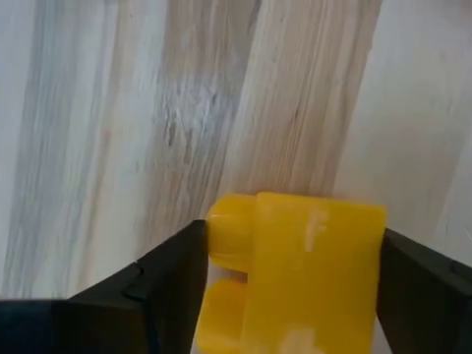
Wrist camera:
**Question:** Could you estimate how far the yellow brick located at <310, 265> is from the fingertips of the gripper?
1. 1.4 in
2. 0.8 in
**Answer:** 2. 0.8 in

